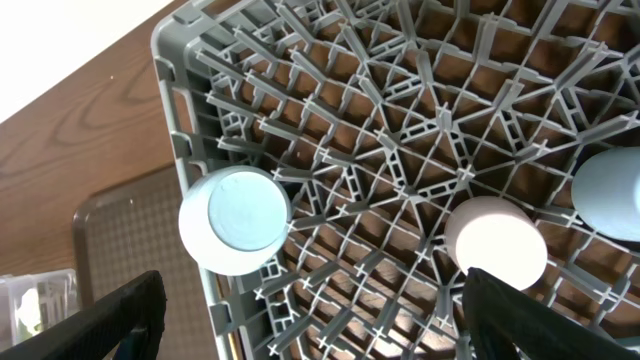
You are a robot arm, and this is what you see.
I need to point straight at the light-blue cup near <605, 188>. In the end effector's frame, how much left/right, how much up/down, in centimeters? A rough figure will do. Shift 21 cm to the right and 3 cm down.
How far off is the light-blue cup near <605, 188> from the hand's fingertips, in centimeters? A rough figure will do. Something like 25 cm.
